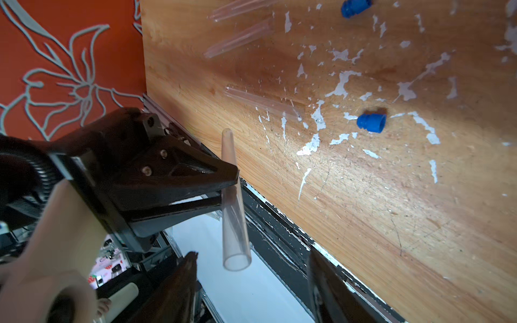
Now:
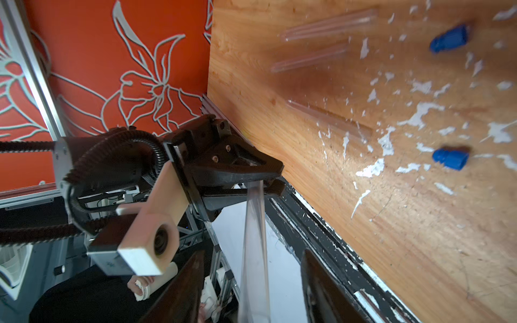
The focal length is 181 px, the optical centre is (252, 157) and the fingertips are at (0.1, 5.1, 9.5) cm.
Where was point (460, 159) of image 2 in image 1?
[379, 121]
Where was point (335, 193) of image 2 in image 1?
[281, 177]
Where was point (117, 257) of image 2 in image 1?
out of view
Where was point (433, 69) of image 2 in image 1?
[347, 35]
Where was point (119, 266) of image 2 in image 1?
out of view
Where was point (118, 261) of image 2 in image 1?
out of view
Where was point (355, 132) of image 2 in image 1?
[291, 111]
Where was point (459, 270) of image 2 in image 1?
[392, 230]
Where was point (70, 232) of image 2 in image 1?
out of view
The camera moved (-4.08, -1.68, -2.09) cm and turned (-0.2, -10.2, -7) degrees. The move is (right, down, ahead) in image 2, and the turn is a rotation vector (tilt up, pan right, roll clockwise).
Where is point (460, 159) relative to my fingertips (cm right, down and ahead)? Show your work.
Same point in image 1: (379, 121)
Lens distortion: small, but non-square pixels can throw off triangulation
Estimated depth ≈ 15.9 cm
Right of the camera = (x − centre x) × depth ÷ focal length = (460 − 252) × 15.9 ÷ 181 = 18.3 cm
Down from the camera = (y − centre y) × depth ÷ focal length = (159 − 157) × 15.9 ÷ 181 = 0.2 cm
Offset = (right, down, depth) − fingertips = (18.3, 0.2, 15.9) − (0.1, 5.1, 9.5) = (18.2, -4.9, 6.4) cm
Would the fingertips close on that exact spot? no
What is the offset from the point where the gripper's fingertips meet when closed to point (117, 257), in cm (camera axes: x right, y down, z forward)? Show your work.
Same point in image 1: out of view, so can't triangulate
Estimated depth ≈ 11.6 cm
Right of the camera ≈ -8.7 cm
Down from the camera ≈ 6.0 cm
Offset = (right, down, depth) − fingertips = (-8.7, 6.0, 11.6) − (0.1, 5.1, 9.5) = (-8.8, 0.9, 2.1) cm
Would the fingertips close on that exact spot? no
